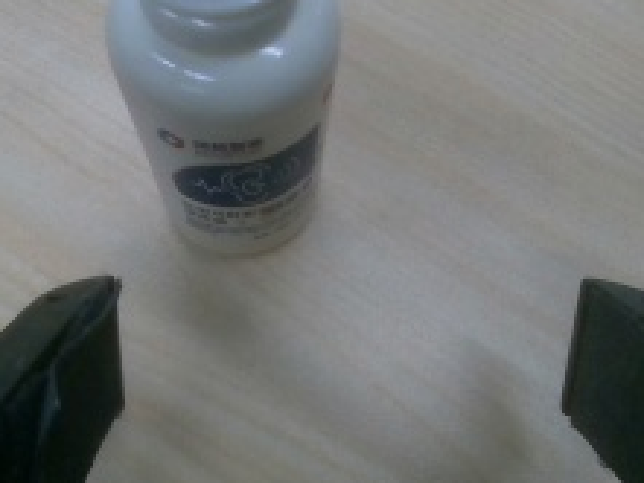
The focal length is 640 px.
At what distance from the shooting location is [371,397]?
11.6 cm

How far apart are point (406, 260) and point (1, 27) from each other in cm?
10.2

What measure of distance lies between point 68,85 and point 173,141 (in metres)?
0.07

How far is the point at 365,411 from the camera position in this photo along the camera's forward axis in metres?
0.12

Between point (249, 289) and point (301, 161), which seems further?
point (249, 289)

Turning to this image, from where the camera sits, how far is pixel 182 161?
0.09 m

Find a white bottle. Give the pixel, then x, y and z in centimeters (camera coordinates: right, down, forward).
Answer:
(228, 97), at (-1.1, -1.7, 7.6)

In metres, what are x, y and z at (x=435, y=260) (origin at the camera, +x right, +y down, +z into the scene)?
(0.022, 0.004, 0.127)

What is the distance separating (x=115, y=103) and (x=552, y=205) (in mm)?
94

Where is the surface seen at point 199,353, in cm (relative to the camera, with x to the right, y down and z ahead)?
(-2.3, 2.1, 11.7)

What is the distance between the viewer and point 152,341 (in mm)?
117

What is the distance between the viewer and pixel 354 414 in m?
0.12

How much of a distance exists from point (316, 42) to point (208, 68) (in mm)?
14

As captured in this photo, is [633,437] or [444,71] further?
[444,71]

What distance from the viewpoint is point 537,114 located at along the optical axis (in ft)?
0.46

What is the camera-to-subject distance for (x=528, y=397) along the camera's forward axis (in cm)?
11.9

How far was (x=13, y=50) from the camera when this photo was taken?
13.6cm

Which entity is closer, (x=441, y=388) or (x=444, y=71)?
(x=441, y=388)
